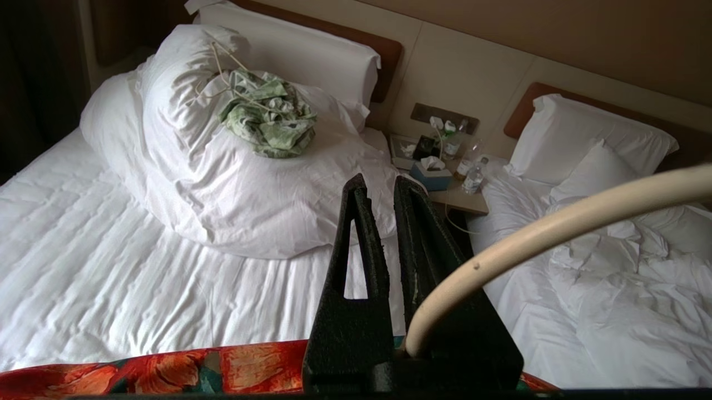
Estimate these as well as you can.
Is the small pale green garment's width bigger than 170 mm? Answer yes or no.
yes

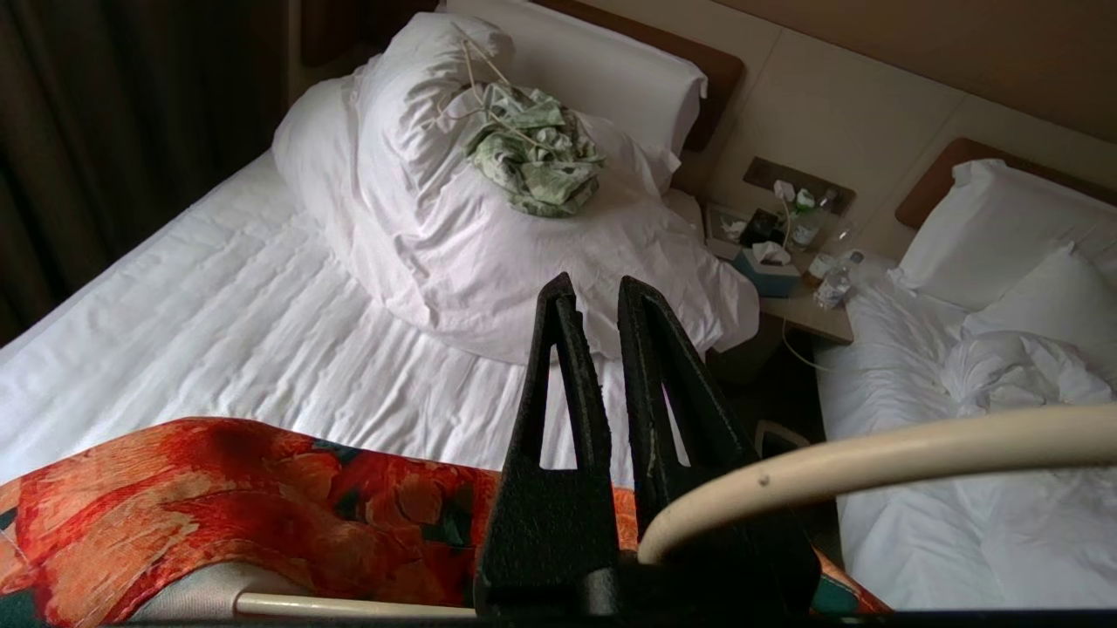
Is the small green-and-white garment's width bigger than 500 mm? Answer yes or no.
no

